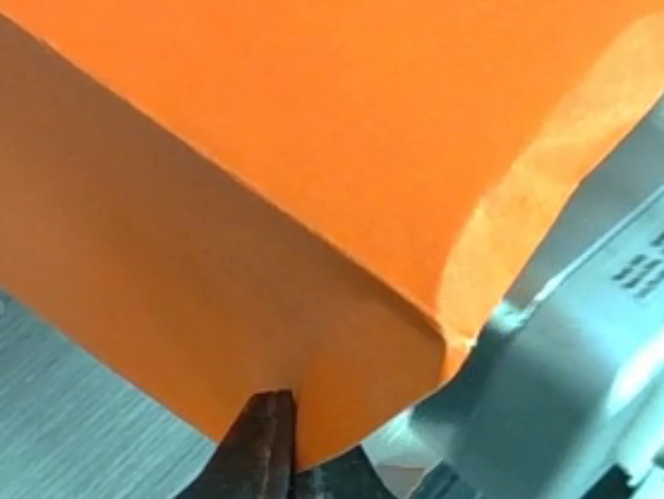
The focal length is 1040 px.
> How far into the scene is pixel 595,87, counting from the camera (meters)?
0.111 meters
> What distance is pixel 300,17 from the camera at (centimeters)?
11.3 centimeters
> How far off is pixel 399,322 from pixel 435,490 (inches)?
12.1 inches
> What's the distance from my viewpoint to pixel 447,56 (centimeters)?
11.1 centimeters
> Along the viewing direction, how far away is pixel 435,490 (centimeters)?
39.9 centimeters
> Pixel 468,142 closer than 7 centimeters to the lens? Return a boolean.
false
